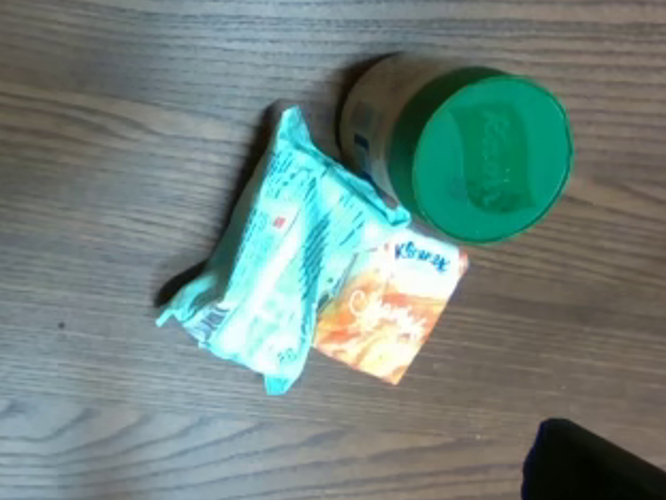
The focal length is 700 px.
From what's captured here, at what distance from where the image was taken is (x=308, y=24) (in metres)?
0.32

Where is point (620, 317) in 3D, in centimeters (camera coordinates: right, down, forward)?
(15.8, 3.7, 43.3)

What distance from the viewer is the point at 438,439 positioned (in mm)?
427

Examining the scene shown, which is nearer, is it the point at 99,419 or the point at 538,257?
the point at 99,419

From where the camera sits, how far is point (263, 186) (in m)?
0.31

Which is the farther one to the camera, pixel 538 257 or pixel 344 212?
pixel 538 257

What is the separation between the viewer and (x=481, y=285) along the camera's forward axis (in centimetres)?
39.7

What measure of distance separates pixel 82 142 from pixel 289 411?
0.608 feet

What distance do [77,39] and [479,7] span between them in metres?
0.19

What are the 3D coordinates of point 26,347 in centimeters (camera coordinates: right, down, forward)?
(-15.3, 4.9, 32.9)

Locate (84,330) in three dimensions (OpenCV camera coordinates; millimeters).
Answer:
(-124, 41, 335)

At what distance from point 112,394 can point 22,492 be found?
0.08 m

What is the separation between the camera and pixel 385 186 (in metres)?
0.29

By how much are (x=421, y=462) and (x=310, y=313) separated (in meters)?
0.14

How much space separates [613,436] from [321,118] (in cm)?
27.7

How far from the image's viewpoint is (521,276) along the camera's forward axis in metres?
0.40

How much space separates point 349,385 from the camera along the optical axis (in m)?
0.40

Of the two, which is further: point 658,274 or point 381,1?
point 658,274

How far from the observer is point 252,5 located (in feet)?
1.00

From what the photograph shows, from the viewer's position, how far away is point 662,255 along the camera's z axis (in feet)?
1.40

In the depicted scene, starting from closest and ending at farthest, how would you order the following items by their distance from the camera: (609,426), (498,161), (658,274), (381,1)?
(498,161)
(381,1)
(658,274)
(609,426)

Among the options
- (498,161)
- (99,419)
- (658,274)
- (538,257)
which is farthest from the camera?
(658,274)

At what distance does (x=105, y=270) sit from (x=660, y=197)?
29.8 cm
